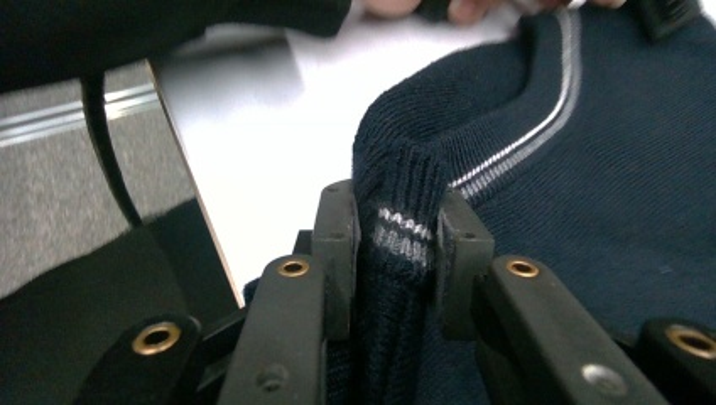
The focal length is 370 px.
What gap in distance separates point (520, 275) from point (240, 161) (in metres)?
0.12

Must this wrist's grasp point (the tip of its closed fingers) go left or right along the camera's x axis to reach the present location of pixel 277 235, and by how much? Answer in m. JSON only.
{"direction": "left", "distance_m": 0.039}

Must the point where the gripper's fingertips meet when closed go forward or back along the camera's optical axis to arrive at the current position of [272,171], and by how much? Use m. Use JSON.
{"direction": "forward", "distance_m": 0.039}

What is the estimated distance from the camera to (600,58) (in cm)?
19.5

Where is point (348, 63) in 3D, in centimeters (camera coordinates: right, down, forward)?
(-0.4, -6.9, 18.3)

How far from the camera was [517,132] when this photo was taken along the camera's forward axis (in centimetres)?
15.5

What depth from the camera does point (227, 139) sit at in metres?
0.15

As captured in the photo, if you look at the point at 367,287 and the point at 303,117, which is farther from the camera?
the point at 303,117

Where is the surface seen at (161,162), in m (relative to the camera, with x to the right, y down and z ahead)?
(-0.482, -0.096, 0.898)

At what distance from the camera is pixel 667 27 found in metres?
0.20

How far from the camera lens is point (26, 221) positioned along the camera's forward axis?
80.0 centimetres

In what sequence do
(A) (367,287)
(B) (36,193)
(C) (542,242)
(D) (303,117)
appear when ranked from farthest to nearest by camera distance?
(B) (36,193) > (D) (303,117) > (C) (542,242) > (A) (367,287)

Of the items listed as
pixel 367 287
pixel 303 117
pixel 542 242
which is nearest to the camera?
pixel 367 287

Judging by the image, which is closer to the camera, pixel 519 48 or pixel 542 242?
pixel 542 242

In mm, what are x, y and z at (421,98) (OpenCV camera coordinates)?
(25, -40, 142)

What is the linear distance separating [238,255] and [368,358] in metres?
0.07

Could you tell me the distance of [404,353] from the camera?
83 millimetres

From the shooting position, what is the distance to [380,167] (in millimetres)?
104

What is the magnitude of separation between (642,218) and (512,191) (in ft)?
0.20

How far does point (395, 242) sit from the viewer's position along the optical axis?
0.09 metres

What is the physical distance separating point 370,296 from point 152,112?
3.490 feet

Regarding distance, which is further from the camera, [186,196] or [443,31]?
[186,196]

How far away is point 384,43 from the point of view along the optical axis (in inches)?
7.62

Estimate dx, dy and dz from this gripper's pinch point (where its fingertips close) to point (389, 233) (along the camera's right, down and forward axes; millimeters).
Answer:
(-1, 1, -23)

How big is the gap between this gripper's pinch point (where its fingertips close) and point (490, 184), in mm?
45

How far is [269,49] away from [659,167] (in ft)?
0.62

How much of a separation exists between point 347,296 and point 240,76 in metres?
0.13
